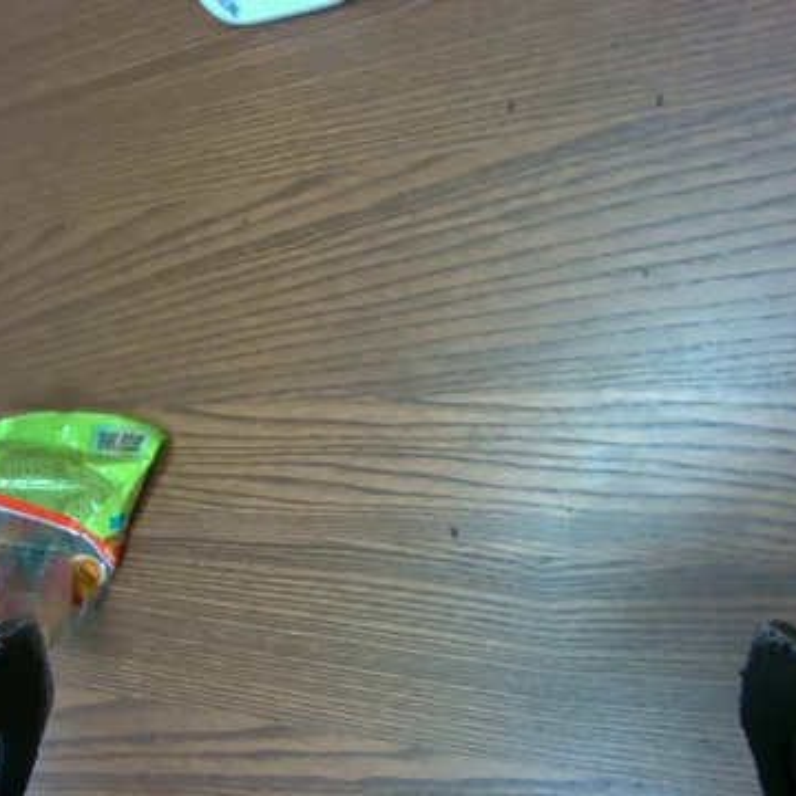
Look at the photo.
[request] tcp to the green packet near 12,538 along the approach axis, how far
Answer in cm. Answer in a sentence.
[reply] The approach-axis offset between the TCP and the green packet near 12,538 is 23.8 centimeters.
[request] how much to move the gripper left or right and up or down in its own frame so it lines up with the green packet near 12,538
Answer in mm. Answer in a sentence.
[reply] The alignment correction needed for the green packet near 12,538 in the gripper's frame is 202 millimeters left and 154 millimeters down.
